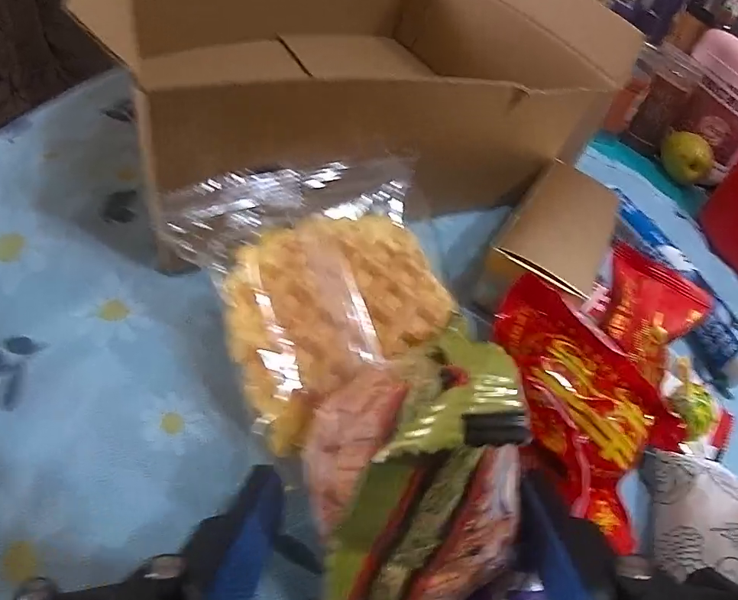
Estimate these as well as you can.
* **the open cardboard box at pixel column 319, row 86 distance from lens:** 5.6 inches
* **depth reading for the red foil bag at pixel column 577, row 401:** 5.7 inches
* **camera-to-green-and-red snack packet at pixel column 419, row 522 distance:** 2.9 inches
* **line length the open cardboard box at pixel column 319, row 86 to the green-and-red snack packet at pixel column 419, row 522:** 5.1 inches
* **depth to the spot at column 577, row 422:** 5.6 inches
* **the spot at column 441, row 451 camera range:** 2.6 inches
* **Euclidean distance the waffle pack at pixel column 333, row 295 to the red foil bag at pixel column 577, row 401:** 3.5 inches
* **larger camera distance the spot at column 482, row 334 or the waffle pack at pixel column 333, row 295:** The spot at column 482, row 334
